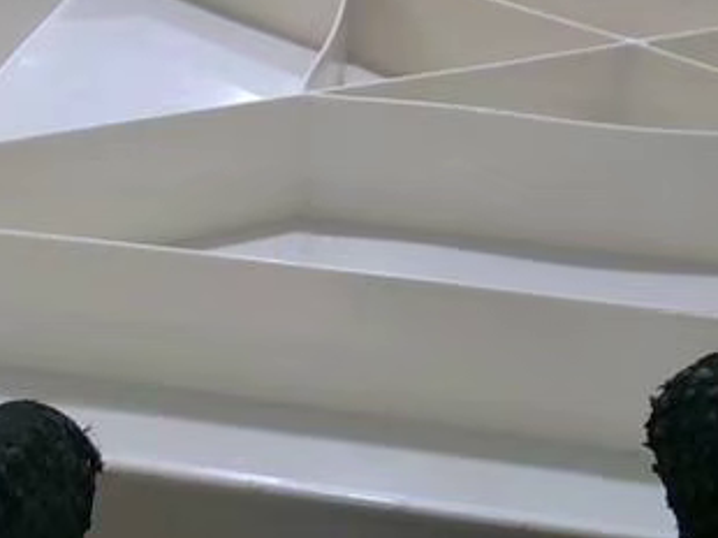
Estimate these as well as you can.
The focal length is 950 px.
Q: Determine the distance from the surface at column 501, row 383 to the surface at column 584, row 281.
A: 0.055 metres.
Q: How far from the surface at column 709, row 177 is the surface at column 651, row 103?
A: 0.043 metres.
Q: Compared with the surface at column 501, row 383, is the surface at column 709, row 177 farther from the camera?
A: Yes.
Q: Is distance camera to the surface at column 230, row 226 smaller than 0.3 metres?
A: Yes.
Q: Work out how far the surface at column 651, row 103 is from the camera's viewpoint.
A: 0.253 metres.
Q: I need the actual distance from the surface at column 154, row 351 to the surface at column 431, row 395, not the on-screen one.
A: 0.054 metres.
